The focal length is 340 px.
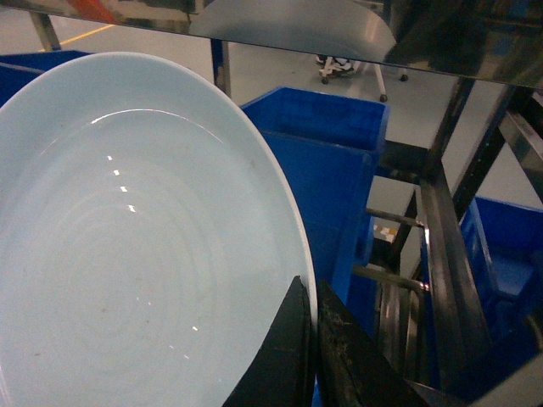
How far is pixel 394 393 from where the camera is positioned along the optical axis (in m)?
0.061

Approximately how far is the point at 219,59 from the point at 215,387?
3.391 ft

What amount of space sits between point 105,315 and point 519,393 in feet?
1.146

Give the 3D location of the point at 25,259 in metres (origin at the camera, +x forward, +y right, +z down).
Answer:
(0.145, -0.109, 0.021)

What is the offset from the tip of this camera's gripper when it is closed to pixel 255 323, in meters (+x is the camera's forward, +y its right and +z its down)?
(0.010, -0.016, 0.014)

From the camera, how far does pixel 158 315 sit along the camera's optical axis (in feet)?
0.415

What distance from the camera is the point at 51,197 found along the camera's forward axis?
5.79 inches

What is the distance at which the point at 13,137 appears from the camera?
138 millimetres

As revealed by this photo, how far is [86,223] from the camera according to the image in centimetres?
14.2

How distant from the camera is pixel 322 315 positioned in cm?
8.1

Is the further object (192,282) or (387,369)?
(192,282)

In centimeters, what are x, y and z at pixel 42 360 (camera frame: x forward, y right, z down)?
(13.5, -9.4, 6.0)

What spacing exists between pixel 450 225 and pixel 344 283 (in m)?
0.519

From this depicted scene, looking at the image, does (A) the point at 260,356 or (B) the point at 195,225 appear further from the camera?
(B) the point at 195,225

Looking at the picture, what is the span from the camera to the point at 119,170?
13.9cm

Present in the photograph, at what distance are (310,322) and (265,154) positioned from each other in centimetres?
4.7

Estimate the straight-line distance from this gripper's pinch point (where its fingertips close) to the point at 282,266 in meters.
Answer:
0.011

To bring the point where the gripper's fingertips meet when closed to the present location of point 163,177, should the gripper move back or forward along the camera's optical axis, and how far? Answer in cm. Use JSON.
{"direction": "forward", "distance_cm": 3.0}

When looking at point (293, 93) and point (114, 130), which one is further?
point (293, 93)

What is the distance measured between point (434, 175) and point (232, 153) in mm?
930

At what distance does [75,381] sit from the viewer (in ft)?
0.429

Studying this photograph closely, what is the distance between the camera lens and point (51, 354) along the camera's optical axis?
136 mm

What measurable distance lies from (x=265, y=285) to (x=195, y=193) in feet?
0.141

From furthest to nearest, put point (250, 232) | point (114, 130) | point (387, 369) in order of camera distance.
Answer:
point (114, 130)
point (250, 232)
point (387, 369)

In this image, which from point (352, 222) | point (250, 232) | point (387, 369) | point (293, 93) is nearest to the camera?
point (387, 369)

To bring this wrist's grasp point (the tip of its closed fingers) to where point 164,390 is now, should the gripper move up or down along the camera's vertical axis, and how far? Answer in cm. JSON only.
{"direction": "down", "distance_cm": 4.1}

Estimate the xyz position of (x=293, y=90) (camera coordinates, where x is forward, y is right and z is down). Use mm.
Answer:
(1004, 44, -358)
